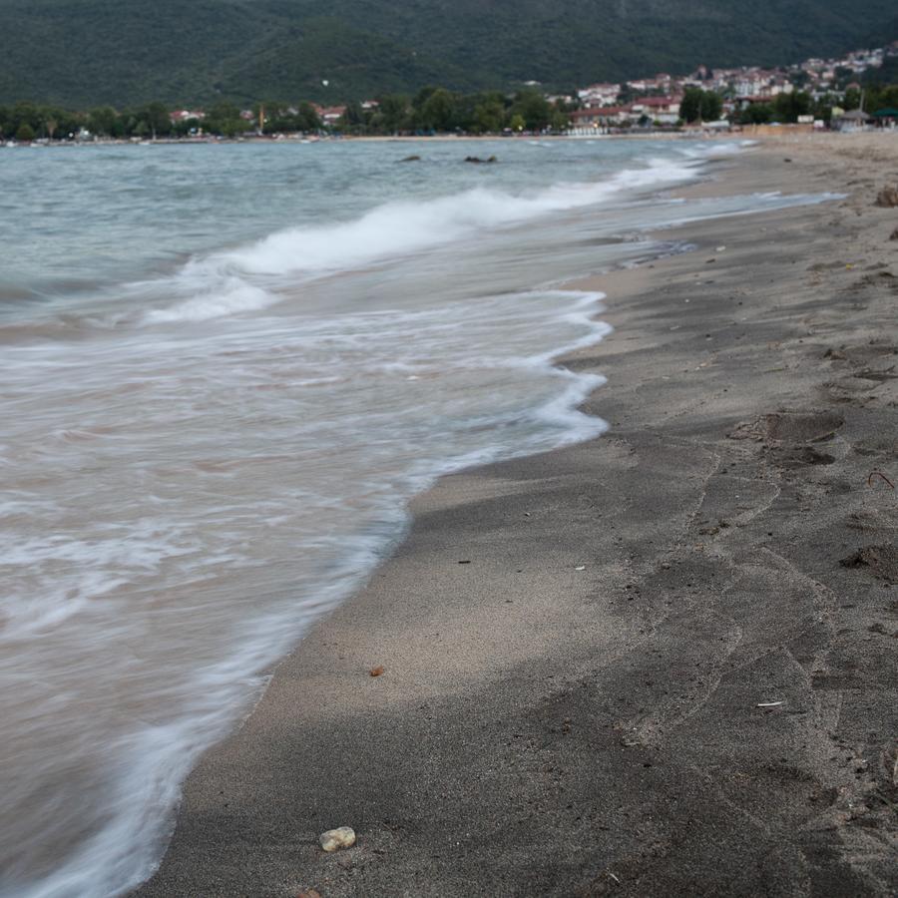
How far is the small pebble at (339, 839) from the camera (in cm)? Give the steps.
Endpoints: (319, 844), (355, 833)
Physical size: about 7.5 cm
Size in the image = sqrt((355 - 319)^2 + (844 - 833)^2) = 38 px
Focal length: about 1020 px
Depth = focal length * physical size / size in the image = 1020 * 7.5 / 38 = 201.3 cm
